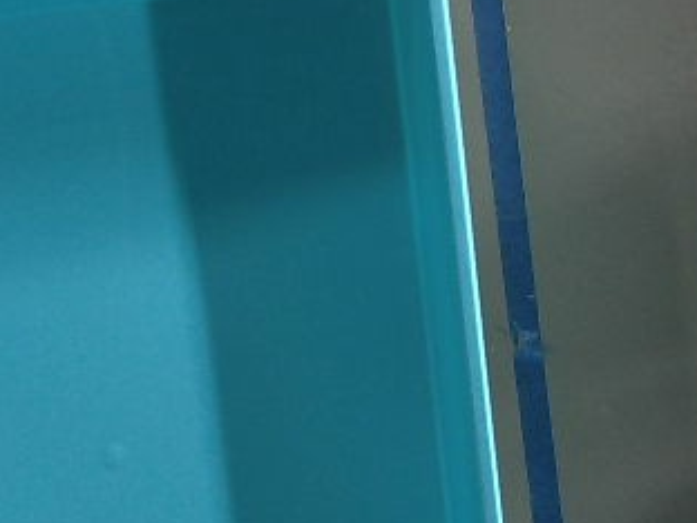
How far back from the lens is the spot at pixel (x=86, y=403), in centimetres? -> Maybe 35.2 centimetres.
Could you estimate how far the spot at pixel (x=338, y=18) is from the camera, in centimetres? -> Depth: 33.2 centimetres.
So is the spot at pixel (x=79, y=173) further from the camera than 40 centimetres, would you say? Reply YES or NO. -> NO
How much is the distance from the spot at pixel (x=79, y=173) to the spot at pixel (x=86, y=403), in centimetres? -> That's roughly 7.8 centimetres.
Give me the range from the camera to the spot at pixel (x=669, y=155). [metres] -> Roughly 0.336 metres.
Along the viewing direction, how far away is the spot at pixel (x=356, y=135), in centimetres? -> About 33.7 centimetres.
